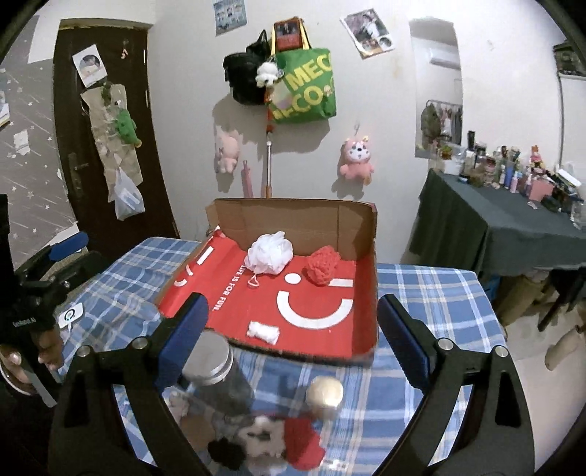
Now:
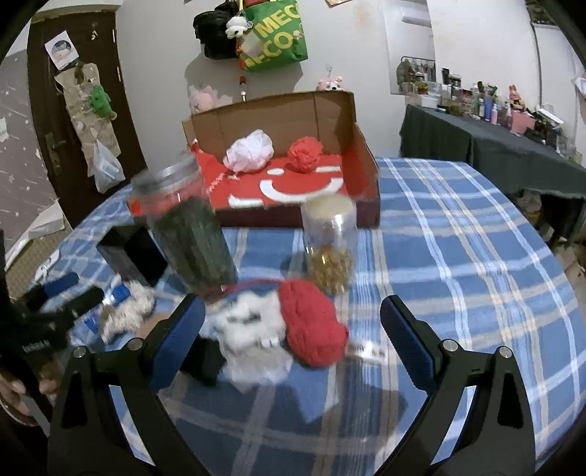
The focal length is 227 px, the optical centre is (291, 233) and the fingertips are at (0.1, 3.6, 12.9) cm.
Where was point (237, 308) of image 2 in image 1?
[253, 427]
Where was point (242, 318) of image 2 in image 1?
[256, 434]
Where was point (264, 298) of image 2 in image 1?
[274, 424]
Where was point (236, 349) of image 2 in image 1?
[252, 455]
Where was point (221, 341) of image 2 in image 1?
[241, 447]
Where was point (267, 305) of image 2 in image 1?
[275, 429]
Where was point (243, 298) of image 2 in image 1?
[258, 421]
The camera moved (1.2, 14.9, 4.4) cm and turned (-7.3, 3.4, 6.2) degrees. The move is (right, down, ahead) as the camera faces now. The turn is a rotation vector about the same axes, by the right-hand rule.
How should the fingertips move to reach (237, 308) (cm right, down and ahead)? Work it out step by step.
Same point in image 1: (253, 427)
Lens distortion: too large to triangulate
Estimated depth ≈ 17.3 cm
Right of the camera ≈ -4.3 cm
Down from the camera ≈ 6.0 cm
Offset = (right, down, depth) − fingertips = (-4.3, 6.0, 17.3) − (0.1, 3.6, 12.9) = (-4.4, 2.4, 4.4) cm
If I closed now, would that point be between the fingertips? no
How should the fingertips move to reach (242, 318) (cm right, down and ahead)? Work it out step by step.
Same point in image 1: (256, 434)
Lens distortion: too large to triangulate
Estimated depth ≈ 16.3 cm
Right of the camera ≈ -3.7 cm
Down from the camera ≈ 6.6 cm
Offset = (right, down, depth) − fingertips = (-3.7, 6.6, 16.3) − (0.1, 3.6, 12.9) = (-3.8, 3.0, 3.4) cm
If I closed now, would that point be between the fingertips? no
